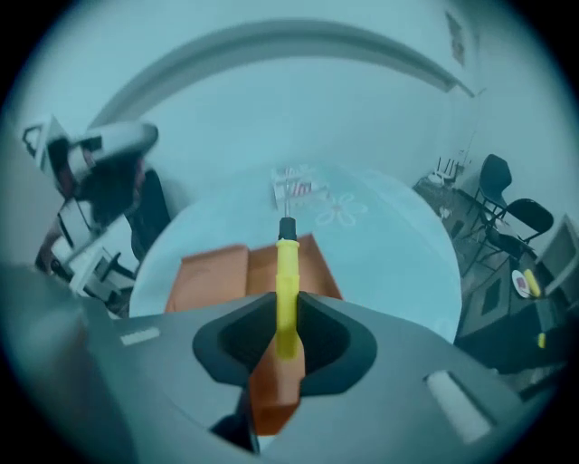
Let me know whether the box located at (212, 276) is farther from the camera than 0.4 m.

No.

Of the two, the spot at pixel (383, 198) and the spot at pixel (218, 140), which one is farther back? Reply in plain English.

The more distant is the spot at pixel (218, 140).

